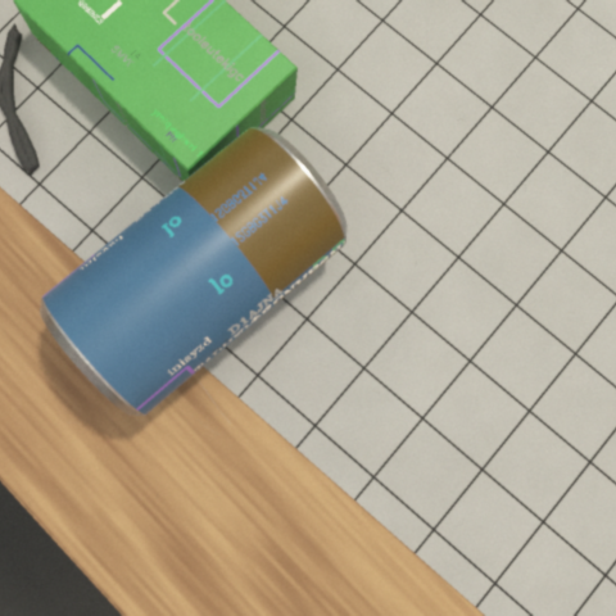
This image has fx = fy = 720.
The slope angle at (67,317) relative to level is 21°.
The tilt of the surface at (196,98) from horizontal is 0°.
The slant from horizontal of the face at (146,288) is 0°.
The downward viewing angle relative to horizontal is 80°.
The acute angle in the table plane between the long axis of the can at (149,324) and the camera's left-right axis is 41°.
